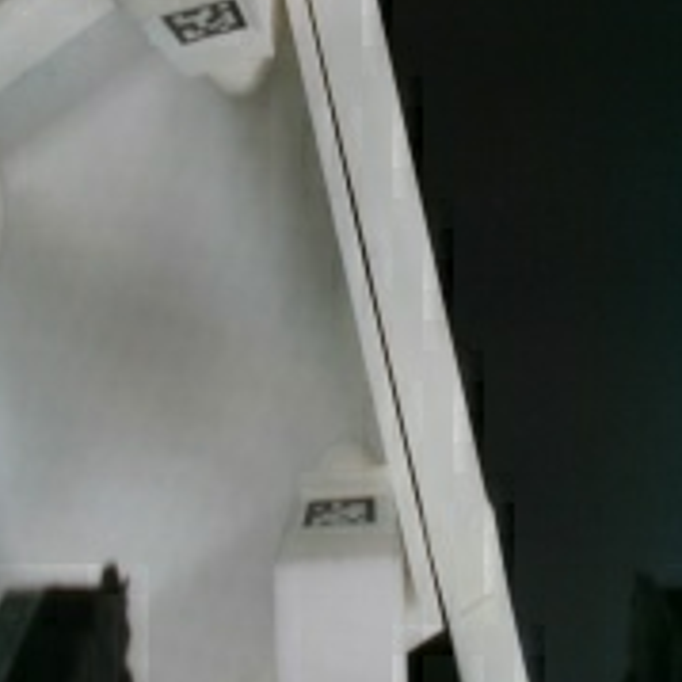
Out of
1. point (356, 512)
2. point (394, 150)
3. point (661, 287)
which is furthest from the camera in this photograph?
point (661, 287)

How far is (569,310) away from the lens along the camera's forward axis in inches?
8.85

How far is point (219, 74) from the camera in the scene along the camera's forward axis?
207 mm

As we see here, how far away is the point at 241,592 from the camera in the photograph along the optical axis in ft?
0.761

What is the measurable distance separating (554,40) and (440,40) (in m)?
0.042

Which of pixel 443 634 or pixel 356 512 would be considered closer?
pixel 356 512

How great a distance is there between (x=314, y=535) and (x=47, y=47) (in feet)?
0.490

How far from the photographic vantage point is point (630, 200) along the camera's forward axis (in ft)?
0.732

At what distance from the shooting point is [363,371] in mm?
227

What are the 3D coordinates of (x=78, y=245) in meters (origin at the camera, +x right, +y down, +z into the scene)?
(-0.100, -0.021, 0.230)

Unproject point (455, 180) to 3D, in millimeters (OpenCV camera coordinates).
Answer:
(43, -34, 224)

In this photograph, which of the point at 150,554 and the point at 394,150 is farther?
the point at 150,554

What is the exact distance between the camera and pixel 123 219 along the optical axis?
0.750ft

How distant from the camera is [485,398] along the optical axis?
0.227 metres

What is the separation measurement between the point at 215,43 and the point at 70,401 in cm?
10.5

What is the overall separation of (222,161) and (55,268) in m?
0.069

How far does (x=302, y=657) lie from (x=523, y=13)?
156 millimetres

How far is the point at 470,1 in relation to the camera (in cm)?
22.2

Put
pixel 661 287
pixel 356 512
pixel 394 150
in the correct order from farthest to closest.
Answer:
pixel 661 287
pixel 394 150
pixel 356 512

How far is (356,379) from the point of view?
0.745 feet

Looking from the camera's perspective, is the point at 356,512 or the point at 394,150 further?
the point at 394,150

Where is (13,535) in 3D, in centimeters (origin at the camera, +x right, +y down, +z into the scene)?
(-12.7, 4.2, 23.4)

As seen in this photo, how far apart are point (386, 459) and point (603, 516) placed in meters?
0.087
